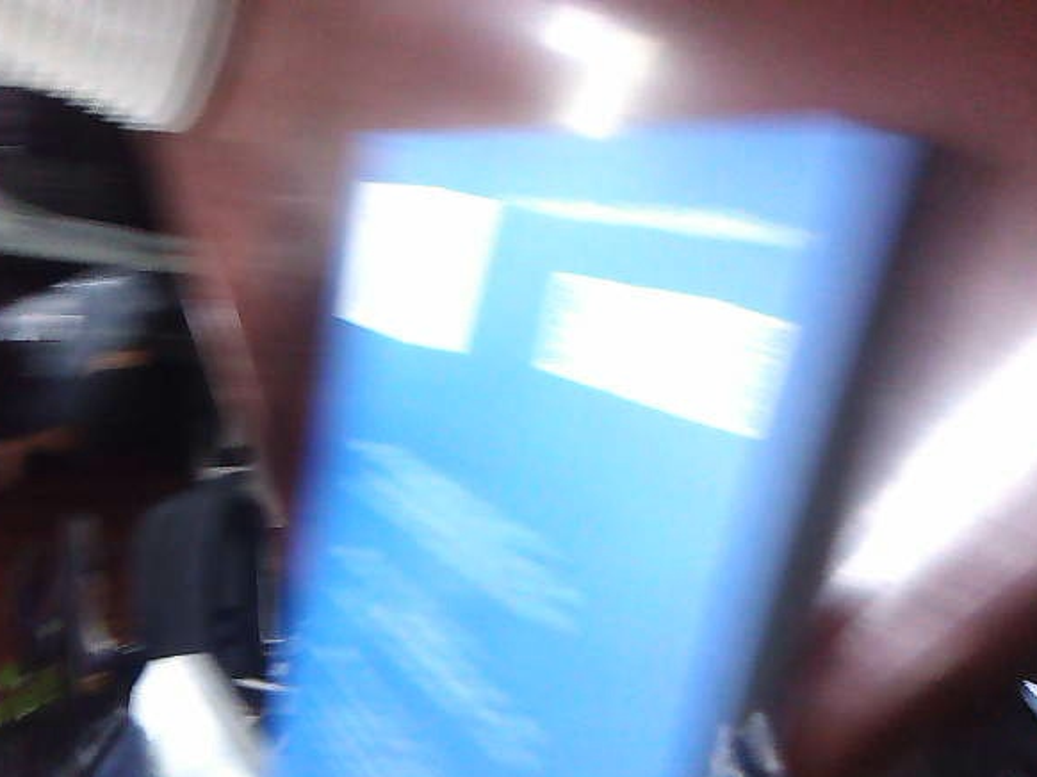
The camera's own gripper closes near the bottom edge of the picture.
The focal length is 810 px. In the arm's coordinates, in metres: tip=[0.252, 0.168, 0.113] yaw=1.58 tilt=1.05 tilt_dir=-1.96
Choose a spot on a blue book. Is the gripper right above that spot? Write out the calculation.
Blue book: at (578, 535)
Where the gripper would land: (682, 694)
Gap right in the picture ≈ -0.030 m
Gap up in the picture ≈ 0.021 m
Picture right, in the arm's axes = (cos(yaw), sin(yaw)) = (cos(1.58), sin(1.58)) = (-0.009, 1.000)
Picture up, in the arm's axes = (-sin(yaw), cos(yaw)) = (-1.000, -0.009)
Move = gap right · picture right + gap up · picture up = -0.030 · (-0.009, 1.000) + 0.021 · (-1.000, -0.009) = (-0.021, -0.030) m
New position = tip + move = (0.252, 0.168) + (-0.021, -0.030) = (0.231, 0.138) m
Distance to move = √((-0.021)² + (-0.030)²) = 0.037 m
Lined up (within 0.02 m)? 0.037 ≥ 0.02, so no
